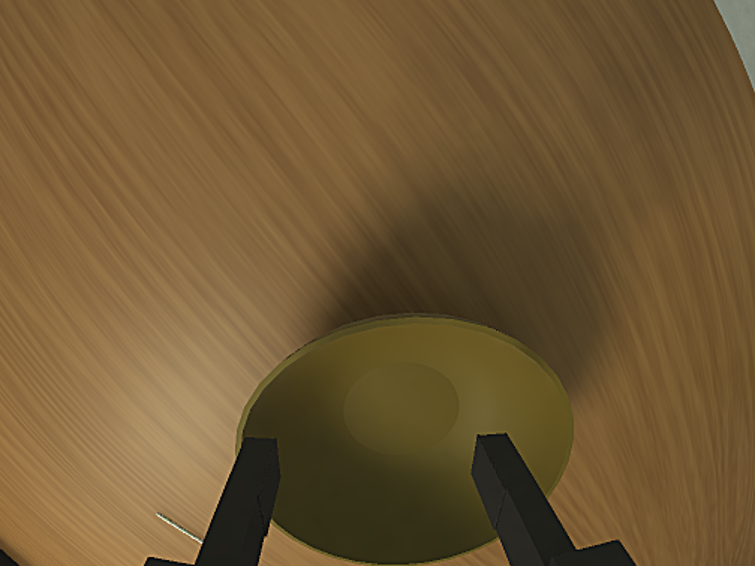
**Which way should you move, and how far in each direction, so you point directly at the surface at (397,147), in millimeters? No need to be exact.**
14 right; 124 up

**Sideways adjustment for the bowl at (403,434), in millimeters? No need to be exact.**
24 right

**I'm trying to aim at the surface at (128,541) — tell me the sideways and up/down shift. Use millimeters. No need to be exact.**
245 left; 230 down

